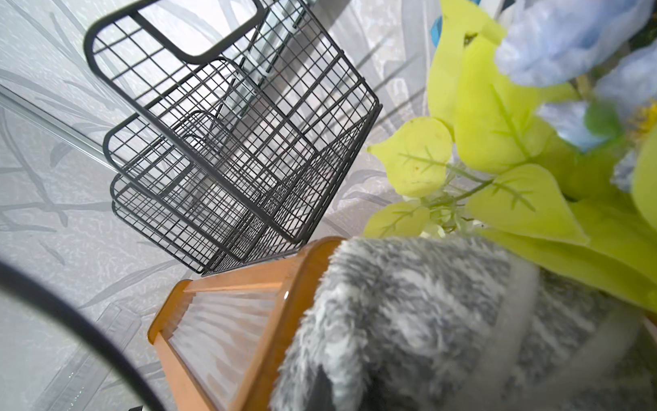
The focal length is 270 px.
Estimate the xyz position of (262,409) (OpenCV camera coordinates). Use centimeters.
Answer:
(-2.3, 6.6, 9.3)

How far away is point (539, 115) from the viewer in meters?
0.105

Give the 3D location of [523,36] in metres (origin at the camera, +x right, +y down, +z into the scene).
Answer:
(0.062, -0.049, 0.084)

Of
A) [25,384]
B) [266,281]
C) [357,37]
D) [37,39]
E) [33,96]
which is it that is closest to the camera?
[266,281]

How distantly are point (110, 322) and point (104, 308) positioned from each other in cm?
3.6

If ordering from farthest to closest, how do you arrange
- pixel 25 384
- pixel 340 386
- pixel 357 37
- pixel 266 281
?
pixel 25 384, pixel 357 37, pixel 266 281, pixel 340 386

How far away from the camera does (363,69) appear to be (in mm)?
327

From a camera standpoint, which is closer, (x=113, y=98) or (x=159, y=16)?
(x=159, y=16)

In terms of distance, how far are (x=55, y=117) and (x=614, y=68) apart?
3.317 feet

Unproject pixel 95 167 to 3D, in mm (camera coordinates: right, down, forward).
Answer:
(-622, -93, 771)

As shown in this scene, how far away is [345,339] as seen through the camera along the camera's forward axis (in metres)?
0.069

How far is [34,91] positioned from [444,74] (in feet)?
2.991

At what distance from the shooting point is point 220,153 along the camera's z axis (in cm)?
48.8

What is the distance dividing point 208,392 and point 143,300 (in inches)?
29.13

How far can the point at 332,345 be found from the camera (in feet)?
0.229

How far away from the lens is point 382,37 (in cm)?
29.2

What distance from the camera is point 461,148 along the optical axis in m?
0.132

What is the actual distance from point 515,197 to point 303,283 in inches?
3.79

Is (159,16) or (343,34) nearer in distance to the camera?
(343,34)

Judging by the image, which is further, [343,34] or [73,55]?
[73,55]

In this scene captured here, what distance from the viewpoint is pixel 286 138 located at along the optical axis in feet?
1.275

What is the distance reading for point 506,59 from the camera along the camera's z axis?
91mm
